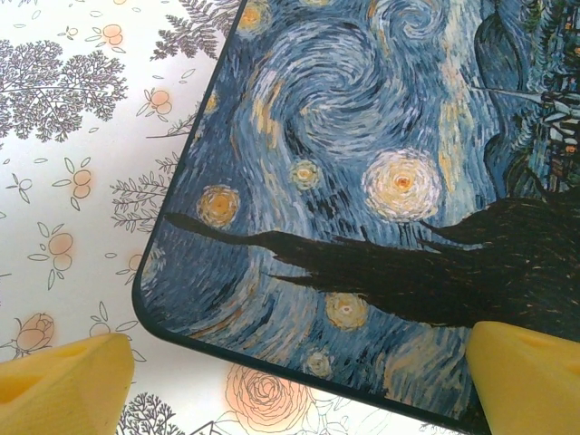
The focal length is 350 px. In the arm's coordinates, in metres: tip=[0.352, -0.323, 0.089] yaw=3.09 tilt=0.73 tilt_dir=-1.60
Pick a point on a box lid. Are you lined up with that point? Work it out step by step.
Box lid: pixel (362, 181)
Where the gripper would land if lowered straight down: (300, 346)
Error right in the image ≈ 0.021 m
Error up in the image ≈ 0.047 m
Image right, in the arm's axes = (cos(yaw), sin(yaw)) = (cos(3.09), sin(3.09)) = (-0.999, 0.052)
Image up, in the arm's axes = (-sin(yaw), cos(yaw)) = (-0.052, -0.999)
Move = error right × image right + error up × image up = 0.021 × (-0.999, 0.052) + 0.047 × (-0.052, -0.999) = (-0.023, -0.046) m
Target = tip + move = (0.352, -0.323) + (-0.023, -0.046) = (0.329, -0.369) m
Distance to move = √((-0.023)² + (-0.046)²) = 0.051 m
Lined up (within 0.02 m)? 0.051 ≥ 0.02, so no
